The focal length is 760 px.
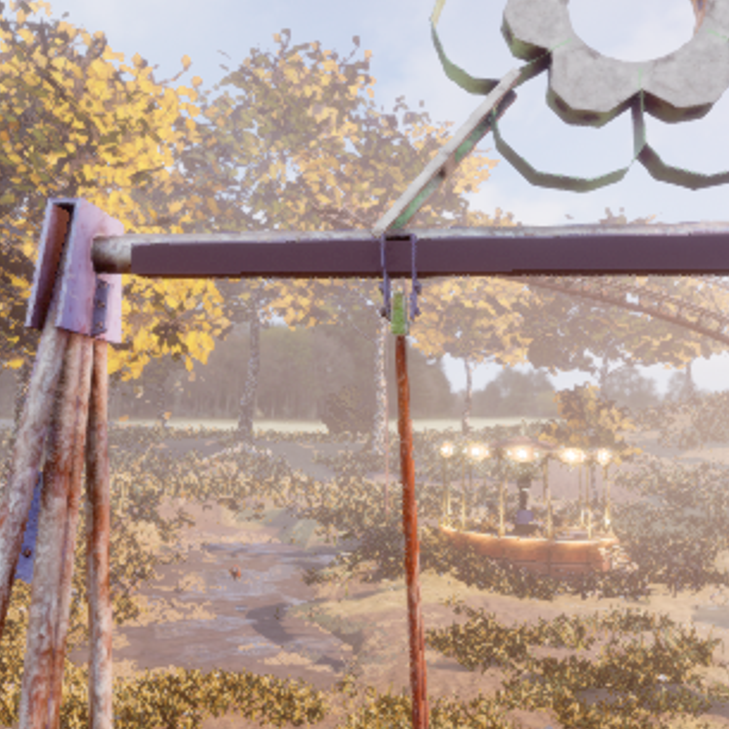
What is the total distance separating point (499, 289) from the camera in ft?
262

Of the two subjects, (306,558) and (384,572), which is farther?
(306,558)

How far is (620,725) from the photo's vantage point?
16.1 metres

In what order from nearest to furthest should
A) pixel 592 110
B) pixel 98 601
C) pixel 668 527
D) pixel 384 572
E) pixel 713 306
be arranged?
pixel 592 110
pixel 98 601
pixel 384 572
pixel 668 527
pixel 713 306

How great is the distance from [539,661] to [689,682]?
3.28m

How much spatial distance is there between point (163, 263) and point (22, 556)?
0.99 m

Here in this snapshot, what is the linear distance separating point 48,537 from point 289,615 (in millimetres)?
24895

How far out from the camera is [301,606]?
2700 centimetres

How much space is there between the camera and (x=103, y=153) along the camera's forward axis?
2614 centimetres

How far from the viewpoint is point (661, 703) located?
56.9 ft

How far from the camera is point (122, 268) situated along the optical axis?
238 cm

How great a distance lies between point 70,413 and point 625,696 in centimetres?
1847

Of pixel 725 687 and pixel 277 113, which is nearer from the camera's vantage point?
pixel 725 687

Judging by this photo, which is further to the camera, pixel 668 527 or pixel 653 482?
pixel 653 482

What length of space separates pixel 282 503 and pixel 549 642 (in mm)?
26371

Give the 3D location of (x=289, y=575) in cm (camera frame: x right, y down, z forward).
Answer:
(-334, 858, 3322)

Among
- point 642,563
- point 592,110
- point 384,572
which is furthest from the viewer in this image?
point 642,563

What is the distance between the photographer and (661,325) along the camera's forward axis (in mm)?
64954

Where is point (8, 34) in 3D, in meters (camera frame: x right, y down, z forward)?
(-19.42, -17.98, 37.72)

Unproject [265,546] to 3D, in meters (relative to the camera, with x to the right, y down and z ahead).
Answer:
(-5.36, 9.18, 40.91)

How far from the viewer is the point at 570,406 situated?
52103 millimetres

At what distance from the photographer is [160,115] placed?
93.9ft

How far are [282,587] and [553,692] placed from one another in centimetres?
1493
